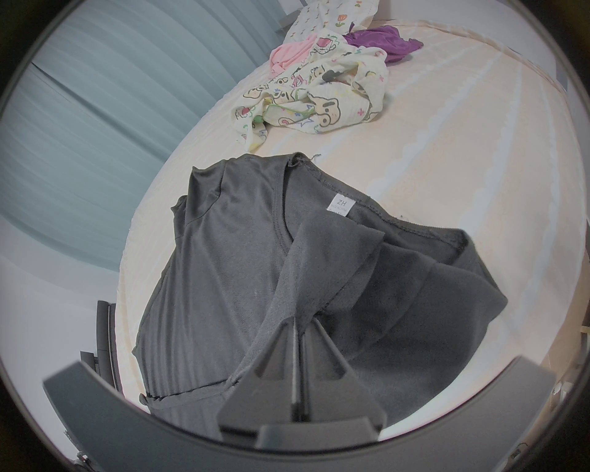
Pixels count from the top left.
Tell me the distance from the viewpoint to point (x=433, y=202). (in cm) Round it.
10 centimeters
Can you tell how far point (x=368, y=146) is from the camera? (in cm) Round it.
14 centimeters
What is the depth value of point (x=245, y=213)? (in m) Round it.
0.19 meters
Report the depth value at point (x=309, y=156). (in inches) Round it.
7 inches
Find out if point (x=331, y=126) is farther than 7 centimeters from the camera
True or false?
true
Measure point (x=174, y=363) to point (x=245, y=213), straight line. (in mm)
255 millimeters
